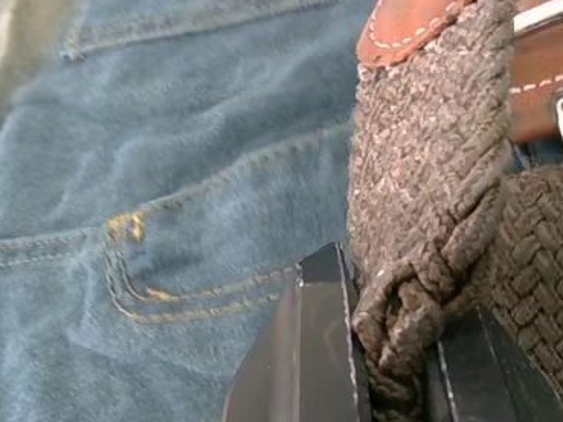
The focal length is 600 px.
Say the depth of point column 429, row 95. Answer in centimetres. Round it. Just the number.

8

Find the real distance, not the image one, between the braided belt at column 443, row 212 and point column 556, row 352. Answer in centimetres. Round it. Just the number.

4

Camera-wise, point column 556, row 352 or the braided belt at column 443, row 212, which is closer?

braided belt at column 443, row 212

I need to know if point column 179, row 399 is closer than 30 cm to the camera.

Yes

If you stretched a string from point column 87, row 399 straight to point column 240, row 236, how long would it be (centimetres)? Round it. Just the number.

7

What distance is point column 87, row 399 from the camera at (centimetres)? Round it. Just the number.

19

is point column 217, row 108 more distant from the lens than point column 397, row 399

Yes

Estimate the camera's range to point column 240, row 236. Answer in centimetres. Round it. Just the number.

18

